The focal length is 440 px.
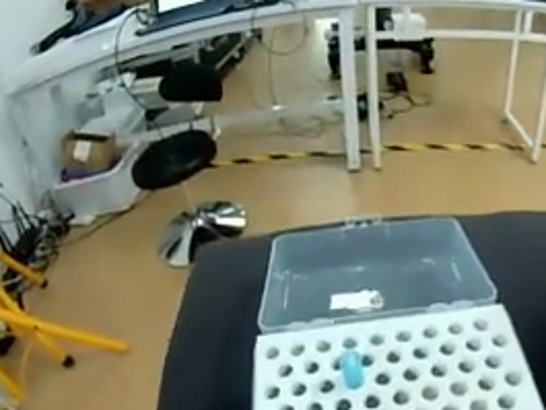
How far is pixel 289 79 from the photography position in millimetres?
3005

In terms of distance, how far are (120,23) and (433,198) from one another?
4.765ft

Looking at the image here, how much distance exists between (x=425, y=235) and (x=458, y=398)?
5.87 inches

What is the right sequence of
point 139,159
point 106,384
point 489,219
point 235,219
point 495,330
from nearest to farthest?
1. point 495,330
2. point 489,219
3. point 106,384
4. point 139,159
5. point 235,219

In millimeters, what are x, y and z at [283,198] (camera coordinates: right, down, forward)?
(41, -25, 1797)

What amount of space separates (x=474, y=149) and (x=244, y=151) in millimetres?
1116

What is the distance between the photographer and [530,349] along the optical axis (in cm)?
23.5

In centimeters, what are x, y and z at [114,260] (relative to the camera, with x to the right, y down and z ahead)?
(-67.9, 19.4, 175.8)

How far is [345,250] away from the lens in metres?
0.307

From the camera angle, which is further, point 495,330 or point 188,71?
point 188,71

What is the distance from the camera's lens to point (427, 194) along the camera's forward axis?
1.628m

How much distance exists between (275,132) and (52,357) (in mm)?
1519

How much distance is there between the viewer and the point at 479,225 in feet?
1.117

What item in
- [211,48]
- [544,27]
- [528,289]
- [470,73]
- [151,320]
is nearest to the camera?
[528,289]

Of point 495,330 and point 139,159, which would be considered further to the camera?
point 139,159

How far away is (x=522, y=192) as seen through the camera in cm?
153.0

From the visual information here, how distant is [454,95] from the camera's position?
235.3 cm

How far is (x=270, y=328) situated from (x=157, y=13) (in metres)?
1.865

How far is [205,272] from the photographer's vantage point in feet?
1.205

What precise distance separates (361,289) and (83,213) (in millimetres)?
2035

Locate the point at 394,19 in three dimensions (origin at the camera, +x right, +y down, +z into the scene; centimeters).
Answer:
(70.6, -127.0, 268.8)

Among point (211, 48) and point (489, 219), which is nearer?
point (489, 219)

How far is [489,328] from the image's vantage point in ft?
0.618
